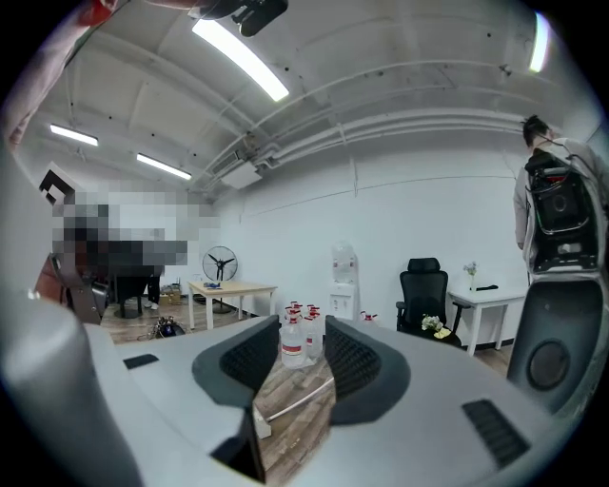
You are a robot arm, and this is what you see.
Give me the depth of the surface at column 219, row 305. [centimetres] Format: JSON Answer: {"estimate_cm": 294.9}
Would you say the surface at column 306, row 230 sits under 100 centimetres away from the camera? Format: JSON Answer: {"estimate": false}
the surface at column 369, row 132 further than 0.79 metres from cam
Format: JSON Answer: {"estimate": true}
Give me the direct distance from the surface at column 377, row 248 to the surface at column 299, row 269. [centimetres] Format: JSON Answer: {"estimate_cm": 114.3}
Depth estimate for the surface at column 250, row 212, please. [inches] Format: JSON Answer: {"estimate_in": 116.7}
